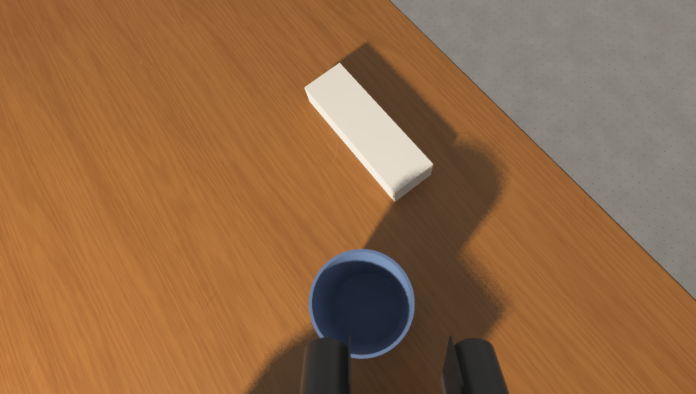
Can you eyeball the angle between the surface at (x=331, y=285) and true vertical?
5 degrees

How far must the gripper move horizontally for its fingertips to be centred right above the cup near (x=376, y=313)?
2.5 cm

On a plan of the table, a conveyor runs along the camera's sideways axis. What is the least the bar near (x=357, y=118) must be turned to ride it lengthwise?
53 degrees

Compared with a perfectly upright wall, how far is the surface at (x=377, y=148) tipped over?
90 degrees

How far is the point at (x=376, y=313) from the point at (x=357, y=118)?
11.5 cm

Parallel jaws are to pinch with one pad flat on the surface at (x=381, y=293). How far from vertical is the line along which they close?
0 degrees

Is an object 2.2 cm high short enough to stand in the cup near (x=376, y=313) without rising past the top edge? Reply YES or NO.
YES

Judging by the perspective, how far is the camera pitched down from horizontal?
71 degrees

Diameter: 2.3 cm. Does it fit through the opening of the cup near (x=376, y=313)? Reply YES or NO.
YES

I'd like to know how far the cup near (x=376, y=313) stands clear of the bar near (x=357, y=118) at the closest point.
4.2 cm

